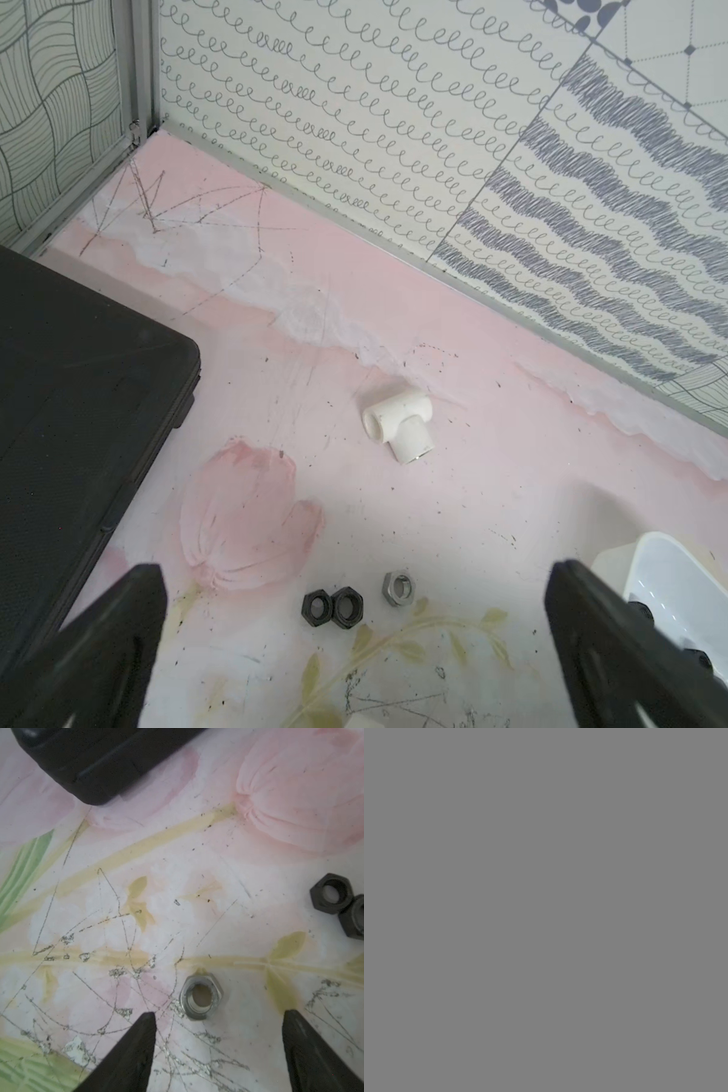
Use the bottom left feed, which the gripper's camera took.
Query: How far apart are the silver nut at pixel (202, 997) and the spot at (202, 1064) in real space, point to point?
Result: About 3.8 centimeters.
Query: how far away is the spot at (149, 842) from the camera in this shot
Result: That's 16.8 centimeters.
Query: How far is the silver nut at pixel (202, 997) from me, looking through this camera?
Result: I'd estimate 12.8 centimeters.
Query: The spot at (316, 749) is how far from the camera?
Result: Maybe 14.2 centimeters.
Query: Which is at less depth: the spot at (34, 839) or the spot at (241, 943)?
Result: Closer: the spot at (241, 943)
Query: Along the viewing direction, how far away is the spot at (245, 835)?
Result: 14.6 centimeters from the camera.
